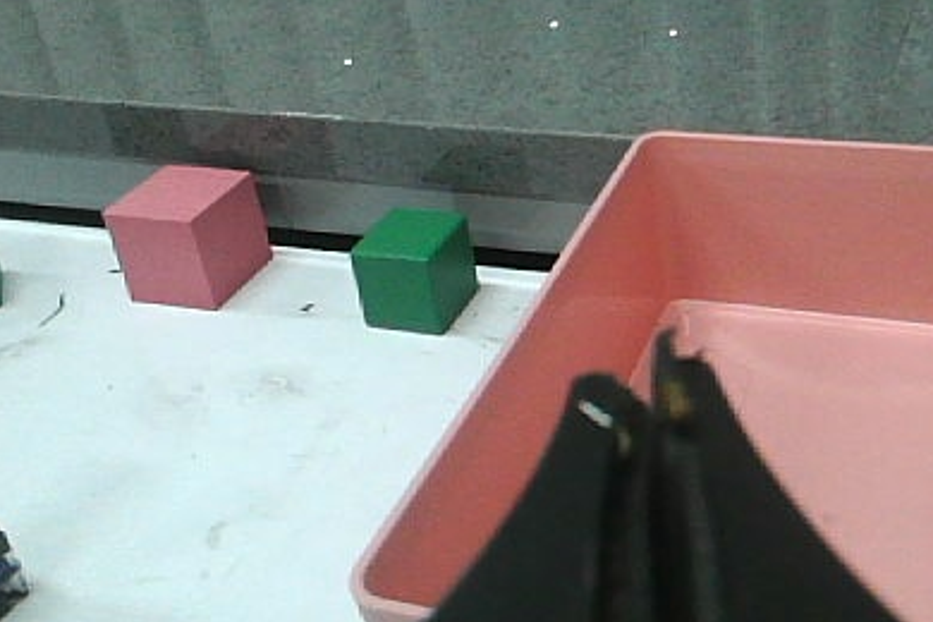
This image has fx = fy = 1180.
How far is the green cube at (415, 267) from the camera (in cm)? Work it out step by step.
Actual span ≈ 6.8 cm
Endpoints: (415, 209), (415, 331)
Apparent span = 331 − 209 = 122 px
Distance = focal length × actual span / apparent span = 1180 × 6.8 / 122 = 65.8 cm
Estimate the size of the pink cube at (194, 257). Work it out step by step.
Actual span ≈ 8.9 cm
Endpoints: (170, 168), (208, 307)
Apparent span = √((208 − 170)² + (307 − 168)²) = 144 px
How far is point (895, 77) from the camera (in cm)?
67.4
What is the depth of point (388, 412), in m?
0.589
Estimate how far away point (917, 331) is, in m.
0.604
